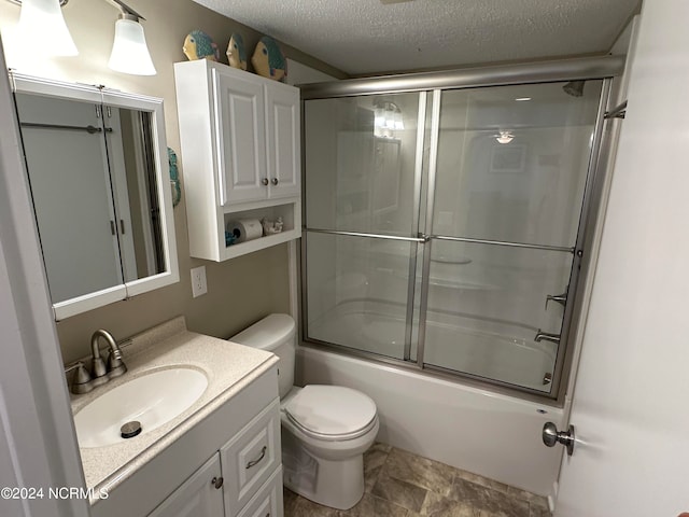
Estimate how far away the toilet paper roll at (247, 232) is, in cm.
172.3
